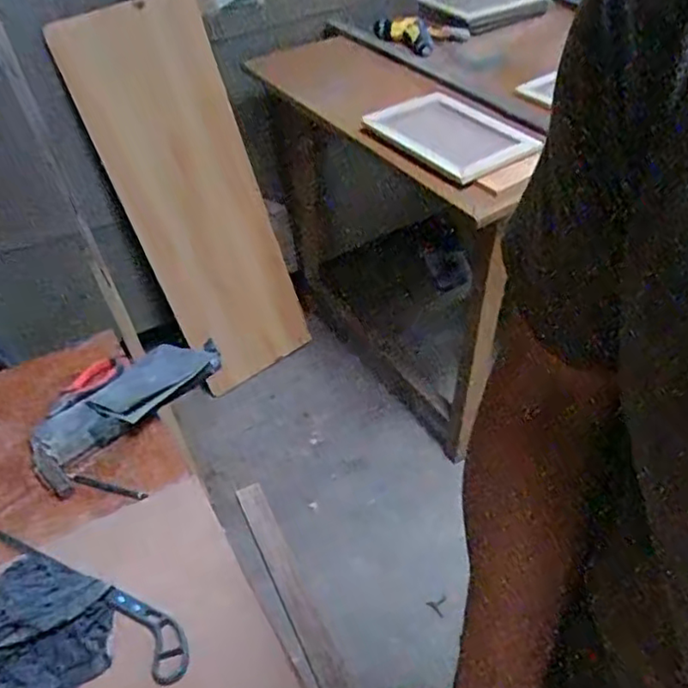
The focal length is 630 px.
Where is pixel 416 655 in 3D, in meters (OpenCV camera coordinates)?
(0.156, 0.672, 1.336)

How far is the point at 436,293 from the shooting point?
5.940 ft

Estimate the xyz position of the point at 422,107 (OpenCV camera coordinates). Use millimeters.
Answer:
(160, -479, 1297)

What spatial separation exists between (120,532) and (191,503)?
0.272ft

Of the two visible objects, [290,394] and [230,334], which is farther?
[230,334]

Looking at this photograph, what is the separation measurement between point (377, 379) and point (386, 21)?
0.958 m

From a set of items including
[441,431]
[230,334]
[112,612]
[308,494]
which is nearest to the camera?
[112,612]

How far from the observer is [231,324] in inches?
76.59

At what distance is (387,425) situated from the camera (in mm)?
1743

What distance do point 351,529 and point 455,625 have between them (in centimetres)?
33.4

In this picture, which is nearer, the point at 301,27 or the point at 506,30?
the point at 506,30

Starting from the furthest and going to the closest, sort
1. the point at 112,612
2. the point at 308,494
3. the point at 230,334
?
the point at 230,334, the point at 308,494, the point at 112,612

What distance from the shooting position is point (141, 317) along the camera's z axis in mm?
1771

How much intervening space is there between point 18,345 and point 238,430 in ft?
1.851

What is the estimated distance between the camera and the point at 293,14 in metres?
1.824

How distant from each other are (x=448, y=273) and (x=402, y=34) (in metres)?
0.637

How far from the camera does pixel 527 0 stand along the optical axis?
1.831 meters

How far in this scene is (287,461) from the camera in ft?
5.351

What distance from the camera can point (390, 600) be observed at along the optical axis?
4.784 feet

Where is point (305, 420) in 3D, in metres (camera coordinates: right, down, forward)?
(-0.101, 0.204, 1.667)

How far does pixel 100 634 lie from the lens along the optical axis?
612mm

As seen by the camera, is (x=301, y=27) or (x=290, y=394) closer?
(x=290, y=394)

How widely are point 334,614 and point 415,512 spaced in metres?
0.340
